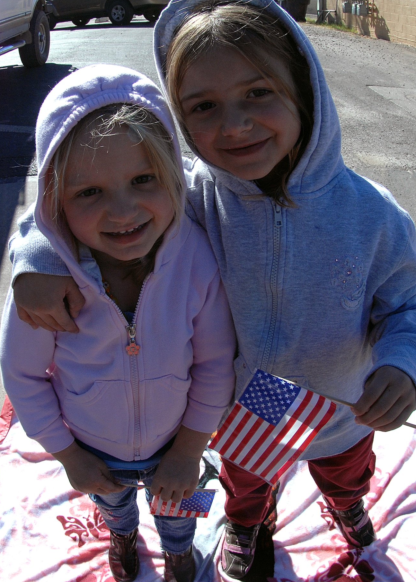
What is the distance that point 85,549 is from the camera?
215 cm

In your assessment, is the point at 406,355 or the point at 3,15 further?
the point at 3,15

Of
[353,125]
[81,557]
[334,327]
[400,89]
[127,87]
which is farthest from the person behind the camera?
[400,89]

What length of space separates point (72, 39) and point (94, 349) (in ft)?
38.7

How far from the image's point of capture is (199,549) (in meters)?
2.19

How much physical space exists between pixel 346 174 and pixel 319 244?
0.83 feet

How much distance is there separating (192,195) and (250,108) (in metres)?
0.41

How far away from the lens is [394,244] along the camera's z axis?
4.88 feet

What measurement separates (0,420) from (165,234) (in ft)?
5.51

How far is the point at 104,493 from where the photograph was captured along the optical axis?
1640 millimetres

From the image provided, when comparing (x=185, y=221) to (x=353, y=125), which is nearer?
(x=185, y=221)

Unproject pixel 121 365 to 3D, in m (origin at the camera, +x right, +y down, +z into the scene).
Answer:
(-0.25, 0.21, 1.48)

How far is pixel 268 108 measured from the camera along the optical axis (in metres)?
1.36

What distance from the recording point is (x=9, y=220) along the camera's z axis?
3885 millimetres

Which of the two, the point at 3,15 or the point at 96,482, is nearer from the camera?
the point at 96,482

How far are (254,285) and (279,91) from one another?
55 centimetres

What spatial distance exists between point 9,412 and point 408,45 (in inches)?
518

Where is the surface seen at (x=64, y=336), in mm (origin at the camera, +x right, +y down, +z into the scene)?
(-416, 133, 1478)

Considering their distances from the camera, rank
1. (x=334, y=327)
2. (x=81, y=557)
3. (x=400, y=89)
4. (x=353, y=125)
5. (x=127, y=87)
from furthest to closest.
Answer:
1. (x=400, y=89)
2. (x=353, y=125)
3. (x=81, y=557)
4. (x=334, y=327)
5. (x=127, y=87)

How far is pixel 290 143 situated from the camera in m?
1.43

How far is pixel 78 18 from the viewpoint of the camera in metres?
14.8

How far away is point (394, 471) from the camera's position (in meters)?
2.46

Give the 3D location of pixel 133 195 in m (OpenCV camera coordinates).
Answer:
(-0.19, -0.24, 1.27)
